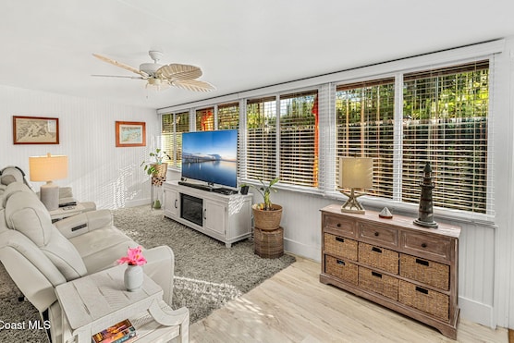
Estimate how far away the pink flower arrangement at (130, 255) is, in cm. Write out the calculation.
Opposite edges: (117, 260), (146, 260)
True size ≈ 17.0 cm
Size in the image = 146 − 117 = 29 px
Focal length ≈ 270 px
Depth = focal length × true size ÷ size in the image = 270 × 17.0 ÷ 29 = 158.3 cm
